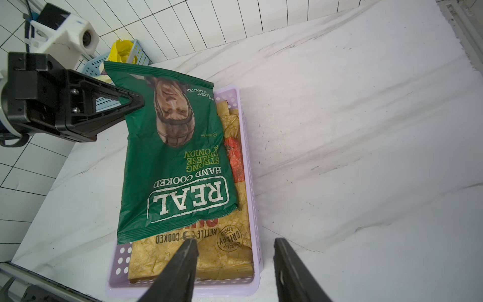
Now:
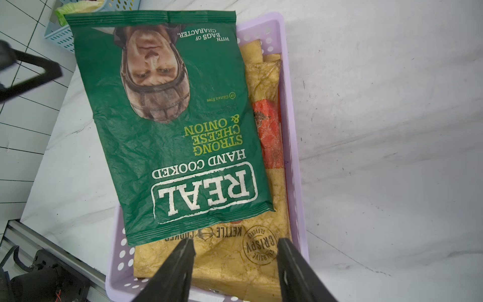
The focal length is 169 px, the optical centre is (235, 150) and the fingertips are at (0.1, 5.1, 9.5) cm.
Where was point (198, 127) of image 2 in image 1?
[192, 153]
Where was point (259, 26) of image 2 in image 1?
[225, 92]
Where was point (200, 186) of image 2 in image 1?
[188, 191]
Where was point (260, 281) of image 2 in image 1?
[229, 262]
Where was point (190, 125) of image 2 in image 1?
[188, 151]
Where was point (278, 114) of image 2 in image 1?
[240, 145]
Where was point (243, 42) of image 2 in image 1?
[216, 101]
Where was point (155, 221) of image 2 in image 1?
[147, 220]
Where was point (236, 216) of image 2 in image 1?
[212, 216]
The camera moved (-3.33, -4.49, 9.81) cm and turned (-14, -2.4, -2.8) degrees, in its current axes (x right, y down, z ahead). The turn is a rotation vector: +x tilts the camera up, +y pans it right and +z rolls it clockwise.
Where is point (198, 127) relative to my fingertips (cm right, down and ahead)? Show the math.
Match in image 1: (192, 153)
Lens distortion: small, but non-square pixels can throw off triangulation
Depth by eye: about 20.3 cm
Right of the camera: about -4.5 cm
Down from the camera: about -2.6 cm
From the fingertips = (right, down, depth) - fingertips = (-4.5, -2.6, 20.3) - (0.1, 5.1, 9.5) = (-4.6, -7.7, 10.8) cm
Would the fingertips close on that exact spot? no
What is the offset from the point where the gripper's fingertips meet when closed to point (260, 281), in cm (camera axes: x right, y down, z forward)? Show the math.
Match in image 1: (229, 262)
Lens distortion: small
Without the rotation = (229, 262) rotated by (14, 2.4, 2.8) degrees = (233, 210)
Shift in y = 210 - 281 = -71 px
Pixels from centre = 210 - 150 = 60 px
Depth = (focal length * move down - pixels from centre * move ahead) / shift = (169 * (-4.49) - 60 * 9.81) / (-71) = (-758.81 - 588.6) / (-71) = -1347.41 / (-71) = 19.0 cm
Right of the camera: about 2.9 cm
Down from the camera: about 13.7 cm
From the fingertips = (right, down, depth) - fingertips = (2.9, 13.7, 19.0) - (0.1, 5.1, 9.5) = (2.8, 8.6, 9.5) cm
Would the fingertips close on that exact spot? no
